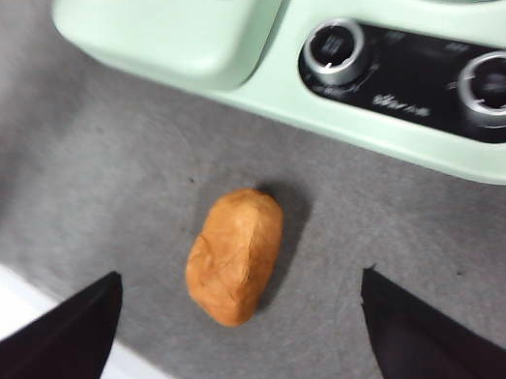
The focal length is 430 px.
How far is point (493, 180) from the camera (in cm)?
22.5
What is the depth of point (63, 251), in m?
0.391
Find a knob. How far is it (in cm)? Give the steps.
Location: (335, 51)
Opposite edges: (325, 22), (346, 83)
Size in pixels = √((346 - 325)² + (83 - 22)²) = 65 px
Physical size ≈ 3.6 cm
Depth = focal length · physical size / size in pixels = 430 · 3.6 / 65 = 23.8 cm
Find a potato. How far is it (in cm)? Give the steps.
Location: (231, 258)
Opposite edges: (208, 314), (261, 193)
Size in pixels = √((261 - 208)² + (314 - 193)²) = 132 px
Physical size ≈ 8.7 cm
Depth = focal length · physical size / size in pixels = 430 · 8.7 / 132 = 28.3 cm
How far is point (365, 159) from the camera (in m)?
0.301
